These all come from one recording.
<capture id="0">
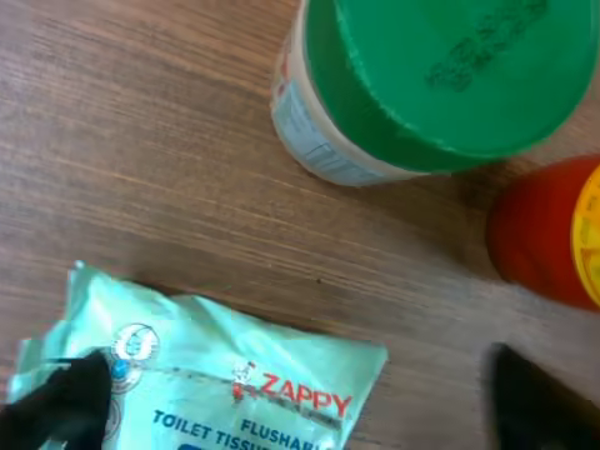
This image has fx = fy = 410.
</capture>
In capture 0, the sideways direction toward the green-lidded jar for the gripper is right.
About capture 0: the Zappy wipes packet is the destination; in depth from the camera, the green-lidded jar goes farther
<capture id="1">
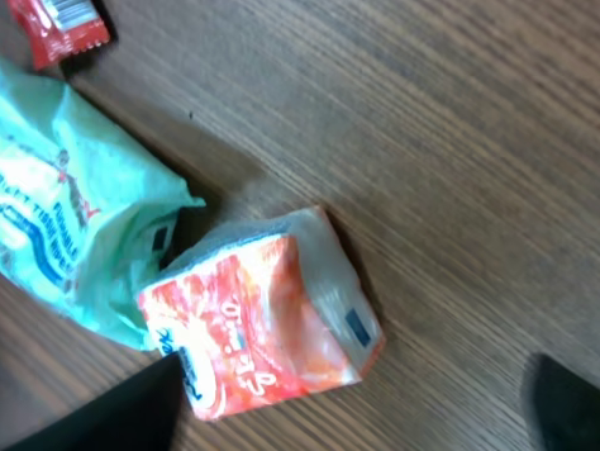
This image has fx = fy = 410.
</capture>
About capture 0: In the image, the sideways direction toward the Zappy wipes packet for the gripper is left.
